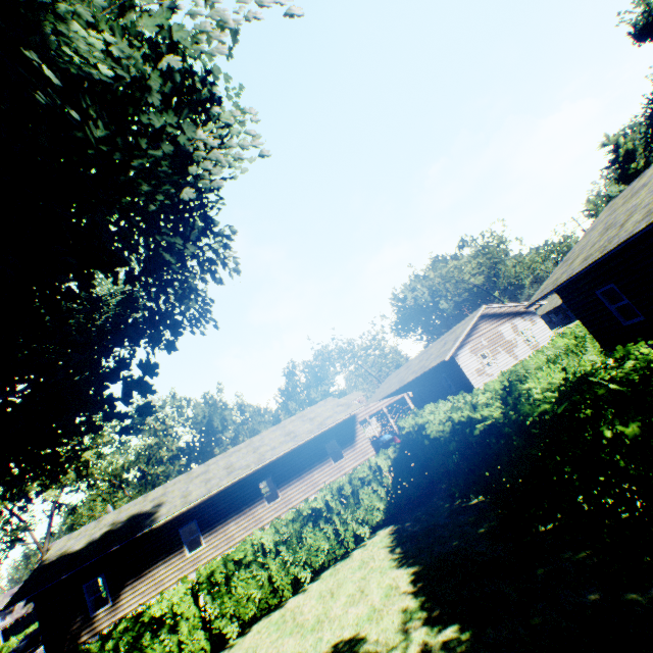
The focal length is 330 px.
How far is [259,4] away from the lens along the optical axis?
770 centimetres

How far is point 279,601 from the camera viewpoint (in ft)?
36.8

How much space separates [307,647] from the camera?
7.71 meters

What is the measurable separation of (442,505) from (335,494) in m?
4.04

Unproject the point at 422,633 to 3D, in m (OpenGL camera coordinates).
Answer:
(1.81, -5.74, -6.11)

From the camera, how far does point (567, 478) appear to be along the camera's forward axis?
5.12 metres

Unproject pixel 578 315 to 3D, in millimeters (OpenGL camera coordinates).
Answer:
(11151, 475, -14477)

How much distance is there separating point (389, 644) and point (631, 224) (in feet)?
40.5

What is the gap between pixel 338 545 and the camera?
1153cm

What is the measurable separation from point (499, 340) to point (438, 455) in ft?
65.8

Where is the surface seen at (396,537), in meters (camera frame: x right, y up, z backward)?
(2.34, -7.05, -10.92)

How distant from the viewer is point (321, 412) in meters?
25.9

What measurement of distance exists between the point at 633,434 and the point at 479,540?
22.1 ft

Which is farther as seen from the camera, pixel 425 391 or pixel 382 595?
pixel 425 391

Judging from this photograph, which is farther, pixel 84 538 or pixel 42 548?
pixel 42 548

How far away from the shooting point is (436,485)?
13.7 metres

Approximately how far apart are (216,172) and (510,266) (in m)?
77.0

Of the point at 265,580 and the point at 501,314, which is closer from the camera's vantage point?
the point at 265,580

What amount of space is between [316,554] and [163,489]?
16.6m

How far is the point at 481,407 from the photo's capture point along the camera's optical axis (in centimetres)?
705

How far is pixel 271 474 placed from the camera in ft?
70.7

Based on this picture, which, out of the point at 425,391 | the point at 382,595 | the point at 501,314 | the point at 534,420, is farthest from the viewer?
the point at 425,391

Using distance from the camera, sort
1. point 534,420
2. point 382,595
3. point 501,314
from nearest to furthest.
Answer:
1. point 534,420
2. point 382,595
3. point 501,314
